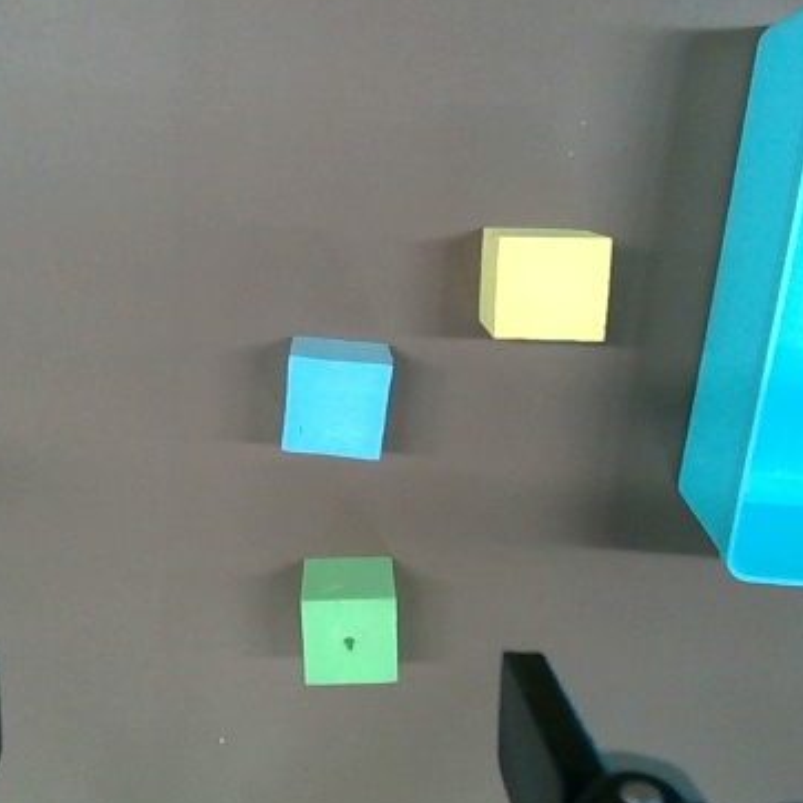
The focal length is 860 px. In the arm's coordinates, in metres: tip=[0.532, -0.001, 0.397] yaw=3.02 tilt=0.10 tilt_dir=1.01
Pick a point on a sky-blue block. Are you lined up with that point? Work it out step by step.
Sky-blue block: at (340, 378)
Where the gripper would land: (316, 326)
Offset right in the picture ≈ 0.016 m
Offset up in the picture ≈ -0.022 m
Picture right, in the arm's axes = (cos(yaw), sin(yaw)) = (cos(3.02), sin(3.02)) = (-0.993, 0.121)
Picture up, in the arm's axes = (-sin(yaw), cos(yaw)) = (-0.121, -0.993)
Move = offset right × picture right + offset up × picture up = 0.016 × (-0.993, 0.121) + (-0.022) × (-0.121, -0.993) = (-0.013, 0.024) m
New position = tip + move = (0.532, -0.001) + (-0.013, 0.024) = (0.519, 0.023) m
Distance to move = √((-0.013)² + 0.024²) = 0.027 m
Lined up (within 0.02 m)? 0.027 ≥ 0.02, so no
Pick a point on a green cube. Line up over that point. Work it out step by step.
Green cube: at (349, 593)
Where the gripper would land: (316, 326)
Offset right in the picture ≈ 0.020 m
Offset up in the picture ≈ -0.165 m
Picture right, in the arm's axes = (cos(yaw), sin(yaw)) = (cos(3.02), sin(3.02)) = (-0.993, 0.121)
Picture up, in the arm's axes = (-sin(yaw), cos(yaw)) = (-0.121, -0.993)
Move = offset right × picture right + offset up × picture up = 0.020 × (-0.993, 0.121) + (-0.165) × (-0.121, -0.993) = (0.000, 0.166) m
New position = tip + move = (0.532, -0.001) + (0.000, 0.166) = (0.532, 0.165) m
Distance to move = √(0.000² + 0.166²) = 0.166 m
Lined up before moving (within 0.02 m)? 0.166 ≥ 0.02, so no
